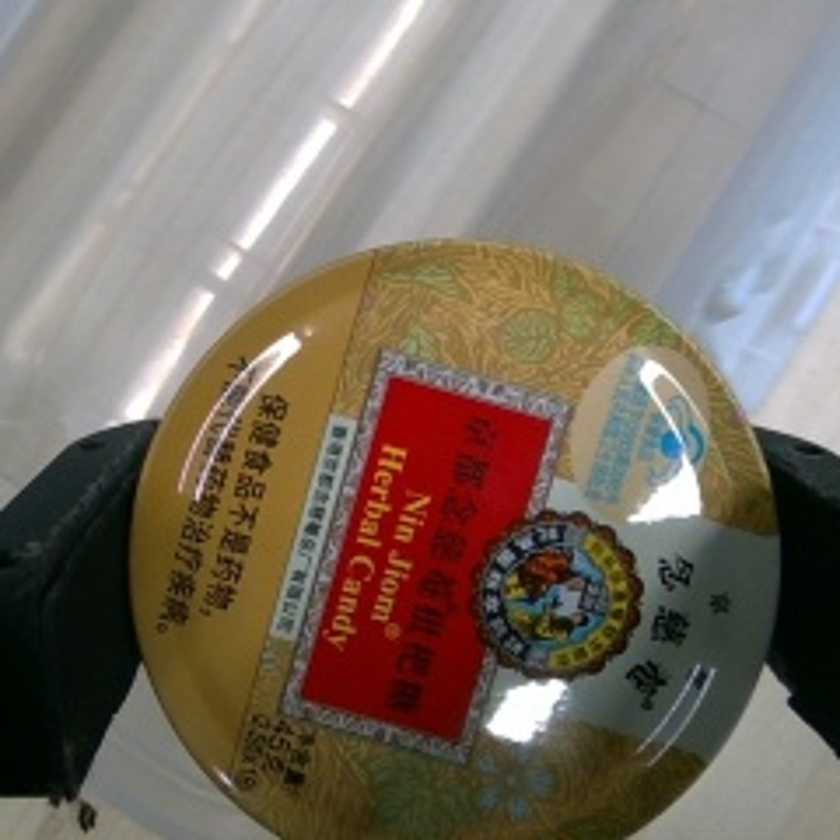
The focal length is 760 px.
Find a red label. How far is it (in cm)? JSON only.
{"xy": [456, 449], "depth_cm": 7.8}
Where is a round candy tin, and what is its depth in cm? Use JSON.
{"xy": [456, 551], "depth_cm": 7.8}
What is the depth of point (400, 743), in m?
0.078
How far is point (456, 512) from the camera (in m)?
0.078
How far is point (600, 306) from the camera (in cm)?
7.8
